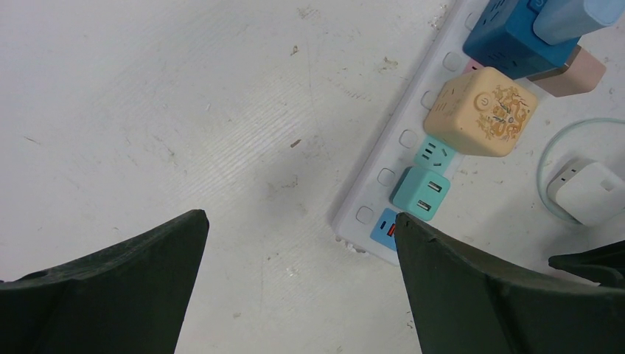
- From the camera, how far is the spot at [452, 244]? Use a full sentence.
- Relative to the camera, the spot at [452, 244] sits at a depth of 0.101 m.
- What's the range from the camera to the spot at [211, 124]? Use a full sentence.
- Relative to the camera, the spot at [211, 124] sits at a depth of 0.320 m.
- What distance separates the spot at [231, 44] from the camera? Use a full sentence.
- The range from the camera to the spot at [231, 44] is 0.314 m.
